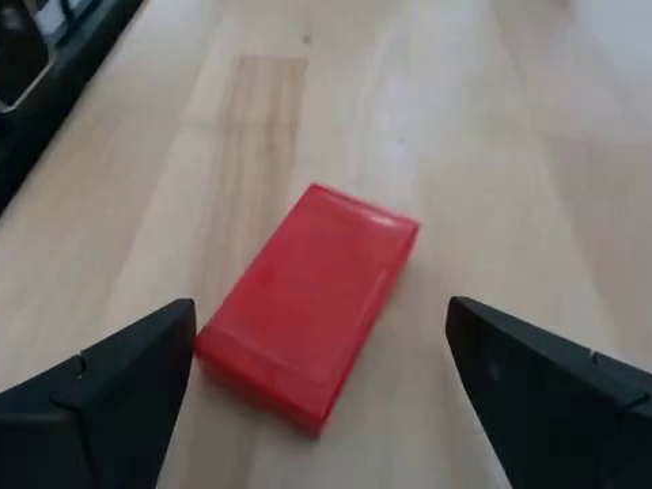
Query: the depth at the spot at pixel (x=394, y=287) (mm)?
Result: Depth: 131 millimeters.
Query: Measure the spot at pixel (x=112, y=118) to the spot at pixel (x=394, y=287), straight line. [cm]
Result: approx 12.9 centimeters
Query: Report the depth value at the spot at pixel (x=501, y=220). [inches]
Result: Somewhere near 5.9 inches.
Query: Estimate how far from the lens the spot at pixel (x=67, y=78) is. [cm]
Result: It's roughly 17.9 centimeters from the lens.
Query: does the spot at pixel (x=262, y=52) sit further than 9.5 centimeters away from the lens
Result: yes
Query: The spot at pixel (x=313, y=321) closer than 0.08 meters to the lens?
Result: no
